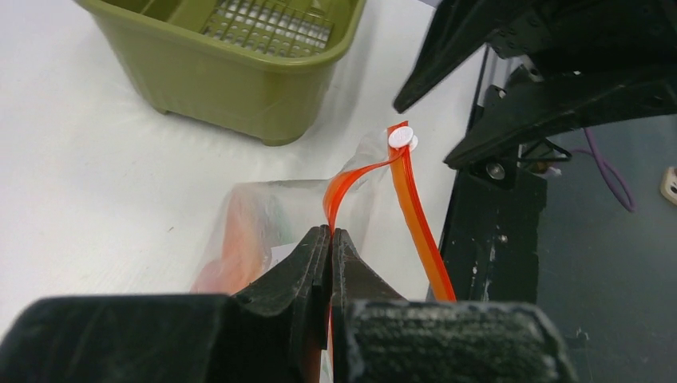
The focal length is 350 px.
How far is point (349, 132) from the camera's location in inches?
19.42

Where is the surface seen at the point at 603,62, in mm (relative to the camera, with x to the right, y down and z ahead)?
(134, -68, 176)

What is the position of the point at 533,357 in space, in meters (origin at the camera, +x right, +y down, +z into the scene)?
(0.017, 0.014, 0.030)

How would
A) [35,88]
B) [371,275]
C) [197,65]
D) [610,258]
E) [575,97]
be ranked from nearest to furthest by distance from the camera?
[371,275]
[575,97]
[197,65]
[35,88]
[610,258]

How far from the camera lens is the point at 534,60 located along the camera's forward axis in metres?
0.21

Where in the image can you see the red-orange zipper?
[415,211]

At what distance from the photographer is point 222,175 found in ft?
1.38

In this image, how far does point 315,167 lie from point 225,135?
0.12 metres

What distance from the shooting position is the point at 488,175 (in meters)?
0.51

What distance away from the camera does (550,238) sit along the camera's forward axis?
48.7 cm

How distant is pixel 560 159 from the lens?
549mm

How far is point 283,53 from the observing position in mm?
511

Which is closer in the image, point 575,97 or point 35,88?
point 575,97

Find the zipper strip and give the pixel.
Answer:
(334, 201)

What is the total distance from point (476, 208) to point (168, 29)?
41.5 centimetres

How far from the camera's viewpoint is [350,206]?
429 millimetres

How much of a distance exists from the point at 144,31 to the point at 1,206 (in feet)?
0.80

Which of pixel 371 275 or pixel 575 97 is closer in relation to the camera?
pixel 371 275

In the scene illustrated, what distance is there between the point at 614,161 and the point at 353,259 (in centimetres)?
67.2
